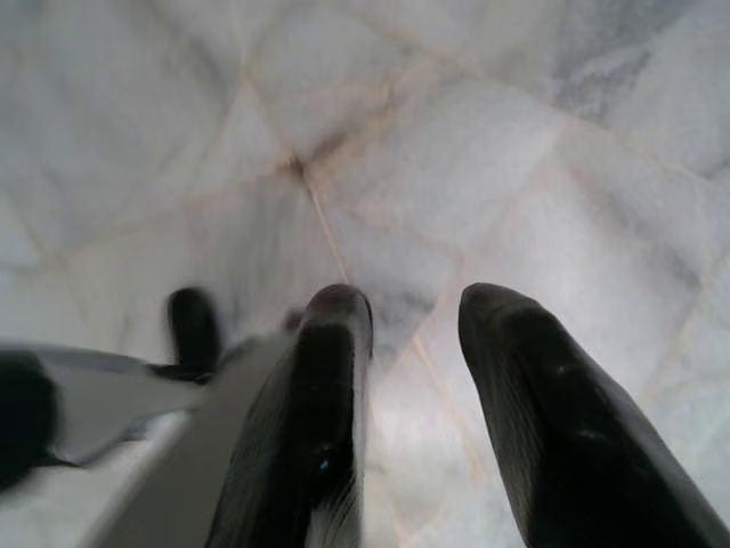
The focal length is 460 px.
How much is the distance from pixel (721, 254) to pixel (675, 331), in metres? Digits only.
0.119
How far is pixel (675, 331) from where the picture was taken, in metres? Digits only.
0.618
What's the range from the camera to pixel (476, 89), in metres? Digits only.
0.626
Along the viewing direction, how far away is pixel (280, 218), in metres? Digits only.
0.646
